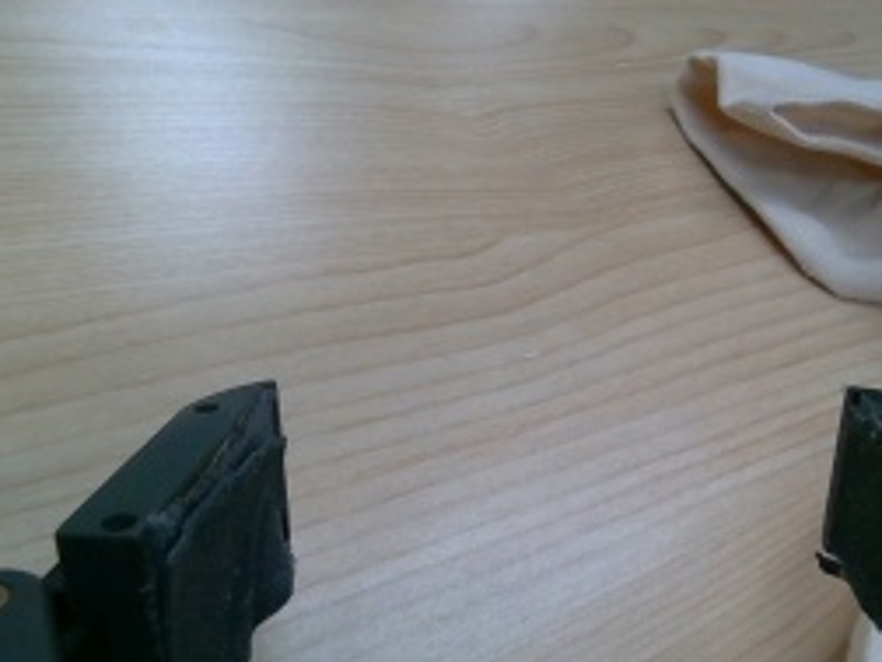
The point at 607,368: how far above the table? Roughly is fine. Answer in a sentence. It's 0 in up.
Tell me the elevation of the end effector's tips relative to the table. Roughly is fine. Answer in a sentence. I'd estimate 1 in.
